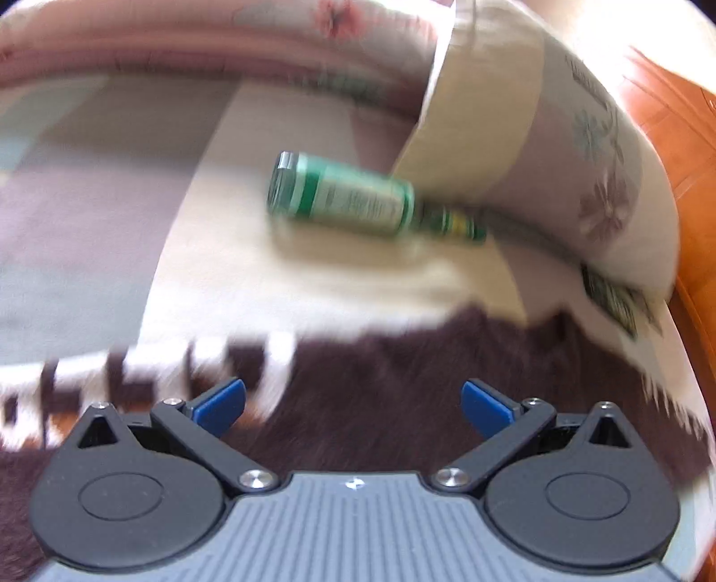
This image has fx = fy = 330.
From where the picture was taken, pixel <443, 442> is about 20 cm away.
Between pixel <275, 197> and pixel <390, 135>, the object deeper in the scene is pixel <390, 135>.
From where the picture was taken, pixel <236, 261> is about 24 cm away.
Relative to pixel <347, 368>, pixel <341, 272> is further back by 6 cm.
